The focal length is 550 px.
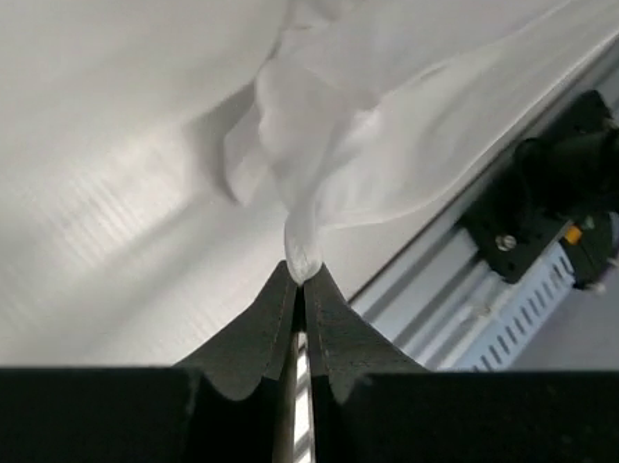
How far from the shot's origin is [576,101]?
477 mm

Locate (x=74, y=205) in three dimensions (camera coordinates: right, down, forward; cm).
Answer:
(-12.6, -1.4, 29.0)

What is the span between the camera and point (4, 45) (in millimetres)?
278

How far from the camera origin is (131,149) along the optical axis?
1.001 ft

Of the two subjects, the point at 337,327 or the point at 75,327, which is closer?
the point at 337,327

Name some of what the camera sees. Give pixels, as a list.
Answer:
- white fabric [301,250]

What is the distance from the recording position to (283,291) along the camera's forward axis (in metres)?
0.12

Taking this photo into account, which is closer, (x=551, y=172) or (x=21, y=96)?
(x=21, y=96)

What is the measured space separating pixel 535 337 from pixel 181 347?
286 mm

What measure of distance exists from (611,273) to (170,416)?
1.764ft

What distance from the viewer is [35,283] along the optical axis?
0.918 feet

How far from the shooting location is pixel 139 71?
309mm

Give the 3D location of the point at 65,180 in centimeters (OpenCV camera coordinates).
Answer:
(-13.1, -2.7, 28.9)

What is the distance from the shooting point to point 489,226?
0.41m

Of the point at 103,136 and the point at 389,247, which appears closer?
the point at 103,136

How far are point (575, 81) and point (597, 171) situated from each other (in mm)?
141

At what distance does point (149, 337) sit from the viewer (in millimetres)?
305

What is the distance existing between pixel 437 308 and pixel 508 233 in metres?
0.09
